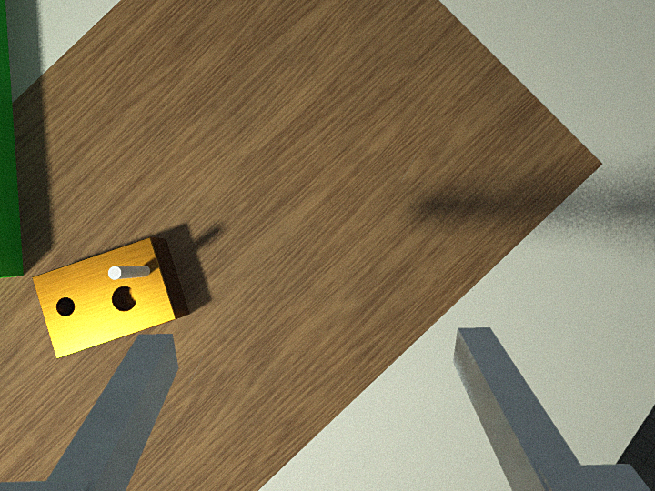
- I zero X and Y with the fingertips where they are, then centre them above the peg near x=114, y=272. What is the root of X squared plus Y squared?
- 12.0 cm
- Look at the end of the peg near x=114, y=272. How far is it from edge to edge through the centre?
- 0.7 cm
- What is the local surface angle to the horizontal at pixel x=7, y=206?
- 90 deg
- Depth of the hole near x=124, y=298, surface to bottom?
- 1.2 cm
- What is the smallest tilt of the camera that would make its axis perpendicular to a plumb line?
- 87 deg
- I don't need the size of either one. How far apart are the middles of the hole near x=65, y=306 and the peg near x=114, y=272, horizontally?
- 5.6 cm
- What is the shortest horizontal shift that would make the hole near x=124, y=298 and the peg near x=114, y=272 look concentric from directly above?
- 2.2 cm
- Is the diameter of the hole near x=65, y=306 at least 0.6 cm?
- yes
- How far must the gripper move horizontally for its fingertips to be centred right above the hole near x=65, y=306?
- 16.9 cm
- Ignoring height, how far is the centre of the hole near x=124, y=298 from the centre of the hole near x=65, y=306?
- 3.9 cm
